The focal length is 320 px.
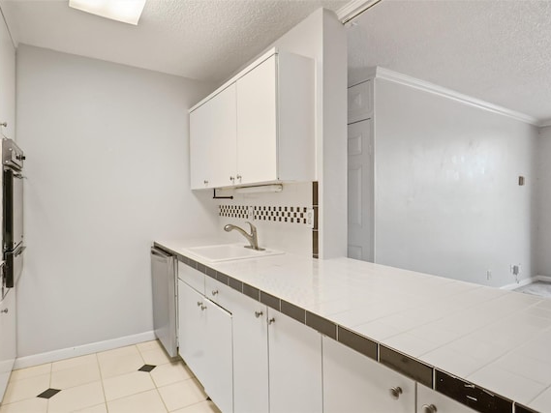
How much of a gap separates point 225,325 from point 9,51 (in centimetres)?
236

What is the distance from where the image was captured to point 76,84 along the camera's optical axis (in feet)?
8.81

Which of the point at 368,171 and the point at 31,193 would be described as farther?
the point at 368,171

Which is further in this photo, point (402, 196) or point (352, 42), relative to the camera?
point (402, 196)

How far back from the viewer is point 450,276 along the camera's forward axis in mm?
3534

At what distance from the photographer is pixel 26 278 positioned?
8.26 ft

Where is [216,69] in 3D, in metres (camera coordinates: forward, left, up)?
(2.97, 0.54, 1.26)

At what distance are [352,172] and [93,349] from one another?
2.79 meters

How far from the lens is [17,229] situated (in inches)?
86.3

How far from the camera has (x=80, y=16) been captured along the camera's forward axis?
83.6 inches

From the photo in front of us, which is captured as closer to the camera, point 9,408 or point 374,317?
point 374,317

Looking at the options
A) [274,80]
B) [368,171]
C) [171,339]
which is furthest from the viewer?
[368,171]

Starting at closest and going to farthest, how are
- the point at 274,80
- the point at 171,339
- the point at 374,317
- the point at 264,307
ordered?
the point at 374,317 → the point at 264,307 → the point at 274,80 → the point at 171,339

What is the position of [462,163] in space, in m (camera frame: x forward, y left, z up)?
(3.69, -2.14, 0.49)

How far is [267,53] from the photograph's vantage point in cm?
192

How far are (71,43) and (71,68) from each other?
0.82 feet

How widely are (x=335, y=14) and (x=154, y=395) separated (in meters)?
2.72

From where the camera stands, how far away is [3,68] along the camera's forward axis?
201 cm

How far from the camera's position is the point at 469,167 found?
12.3 ft

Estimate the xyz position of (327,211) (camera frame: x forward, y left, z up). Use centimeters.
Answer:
(206, -33, -3)

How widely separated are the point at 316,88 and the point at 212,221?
6.02ft

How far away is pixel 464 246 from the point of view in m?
3.67

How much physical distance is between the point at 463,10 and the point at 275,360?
2.35 m
